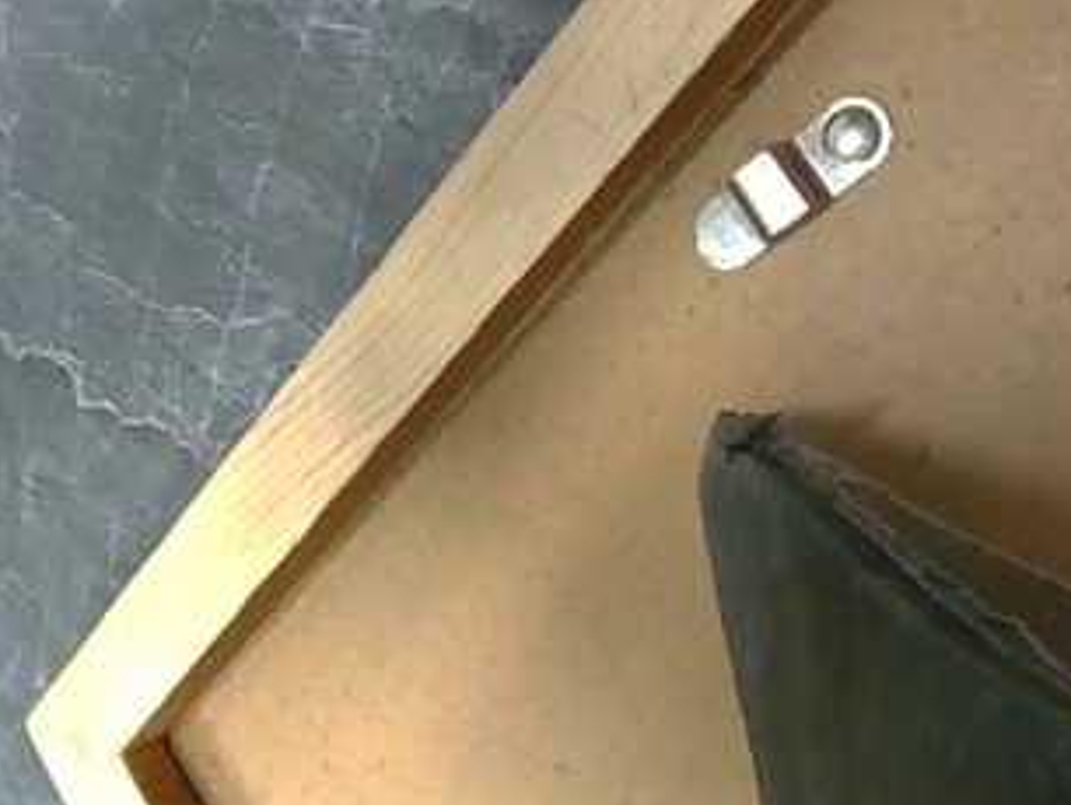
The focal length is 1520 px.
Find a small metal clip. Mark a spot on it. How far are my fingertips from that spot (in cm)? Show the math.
Where the fingertips would meet: pixel (333, 452), depth ≈ 15.0 cm
Small metal clip: pixel (806, 169), depth ≈ 15.0 cm
Forward = object depth - fingertip depth = 15.0 - 15.0 = 0.0 cm
Right of the fingertips ≈ 4.7 cm
Down from the fingertips ≈ -2.8 cm
Total distance = √(forward² + right² + down²) = √(0.0² + 4.7² + (-2.8)²) = 5.5 cm
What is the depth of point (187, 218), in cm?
22.1
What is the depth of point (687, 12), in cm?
14.7
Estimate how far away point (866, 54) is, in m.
0.146
